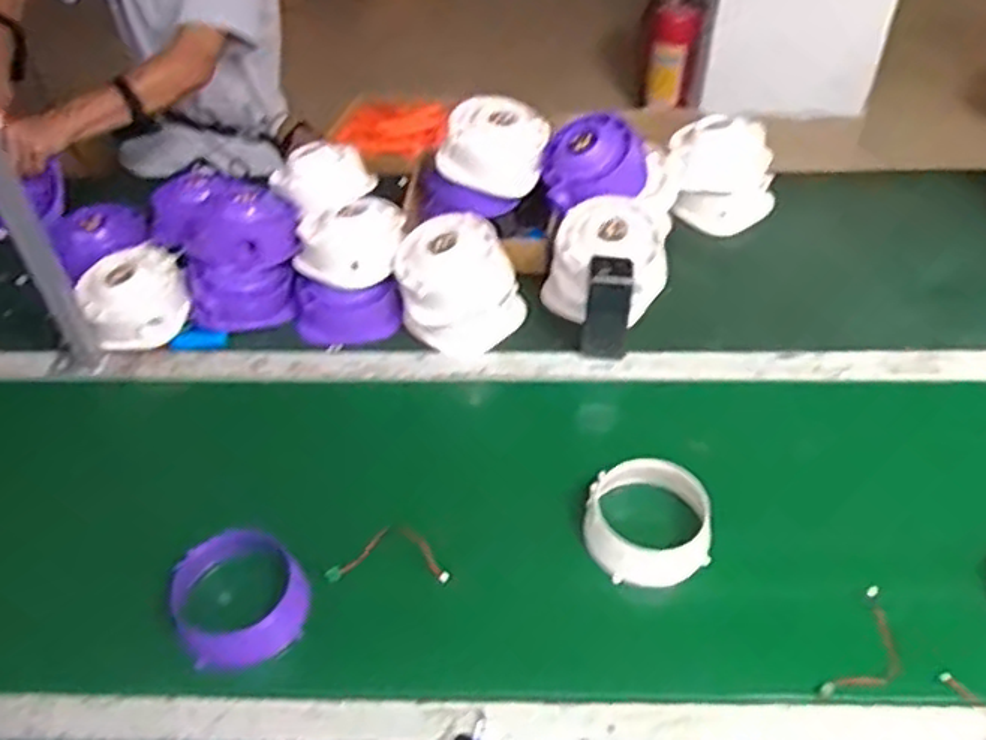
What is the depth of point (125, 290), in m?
1.030
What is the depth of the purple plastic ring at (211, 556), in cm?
79.4
